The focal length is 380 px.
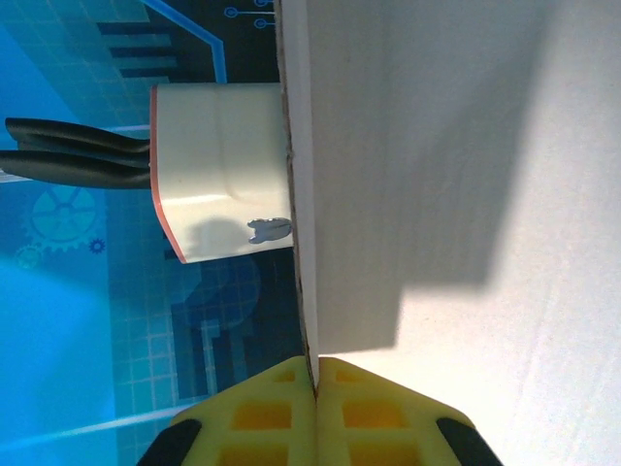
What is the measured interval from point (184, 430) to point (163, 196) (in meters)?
0.23

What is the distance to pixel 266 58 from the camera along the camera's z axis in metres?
0.58

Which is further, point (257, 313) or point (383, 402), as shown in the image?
point (257, 313)

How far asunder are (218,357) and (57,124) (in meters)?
0.52

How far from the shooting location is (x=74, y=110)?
634 millimetres

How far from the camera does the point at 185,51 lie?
21.53 inches

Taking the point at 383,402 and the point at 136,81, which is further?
the point at 136,81

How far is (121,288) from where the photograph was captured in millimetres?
719

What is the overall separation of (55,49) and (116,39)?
0.281ft

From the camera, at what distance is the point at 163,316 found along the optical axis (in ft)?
2.36

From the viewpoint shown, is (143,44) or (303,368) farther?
(143,44)

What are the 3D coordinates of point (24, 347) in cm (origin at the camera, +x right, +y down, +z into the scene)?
(-51.2, 19.6, 67.0)

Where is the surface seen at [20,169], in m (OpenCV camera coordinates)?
(-0.220, -0.051, 0.283)

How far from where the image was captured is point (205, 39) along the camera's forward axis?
52.7cm

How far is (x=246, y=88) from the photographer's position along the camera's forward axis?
0.32 metres

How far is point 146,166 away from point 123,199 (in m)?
0.49

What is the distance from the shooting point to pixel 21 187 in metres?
0.73
